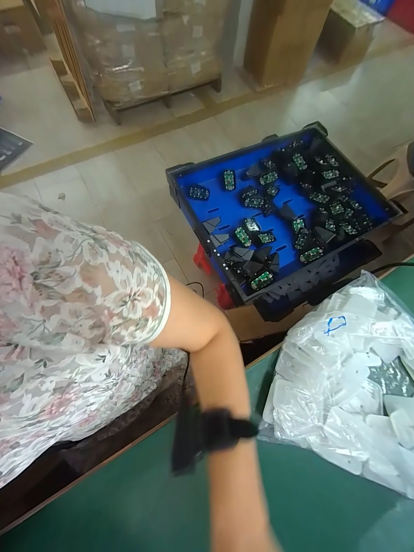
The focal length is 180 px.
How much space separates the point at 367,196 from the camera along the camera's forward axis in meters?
0.615

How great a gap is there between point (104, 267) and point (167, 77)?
172.5 cm

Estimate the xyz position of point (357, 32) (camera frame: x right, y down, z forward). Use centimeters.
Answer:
(115.0, -186.8, 140.1)

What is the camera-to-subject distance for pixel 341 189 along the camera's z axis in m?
0.612

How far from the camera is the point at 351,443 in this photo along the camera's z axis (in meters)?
0.252

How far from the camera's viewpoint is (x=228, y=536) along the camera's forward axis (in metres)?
0.156

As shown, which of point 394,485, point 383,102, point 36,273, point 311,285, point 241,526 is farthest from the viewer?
point 383,102

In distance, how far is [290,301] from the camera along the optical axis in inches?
23.97

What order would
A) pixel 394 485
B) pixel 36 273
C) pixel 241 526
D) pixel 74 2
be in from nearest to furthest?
pixel 36 273
pixel 241 526
pixel 394 485
pixel 74 2

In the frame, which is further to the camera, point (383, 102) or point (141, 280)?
point (383, 102)

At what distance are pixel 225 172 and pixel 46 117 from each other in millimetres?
1500

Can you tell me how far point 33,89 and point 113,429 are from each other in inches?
76.68

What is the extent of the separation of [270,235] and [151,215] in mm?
869

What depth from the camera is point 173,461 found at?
201 mm

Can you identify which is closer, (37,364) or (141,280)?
(37,364)

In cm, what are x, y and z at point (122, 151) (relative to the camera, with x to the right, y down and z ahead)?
(-59.2, -87.6, 128.6)

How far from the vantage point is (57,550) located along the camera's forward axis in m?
0.248

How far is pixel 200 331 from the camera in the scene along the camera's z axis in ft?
0.778

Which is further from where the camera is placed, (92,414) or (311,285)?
(311,285)

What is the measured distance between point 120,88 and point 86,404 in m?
1.652

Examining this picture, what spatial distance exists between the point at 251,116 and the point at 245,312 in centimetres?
156.0

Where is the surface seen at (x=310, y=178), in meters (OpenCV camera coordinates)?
(0.358, -0.335, 0.629)

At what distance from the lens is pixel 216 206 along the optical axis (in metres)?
0.620
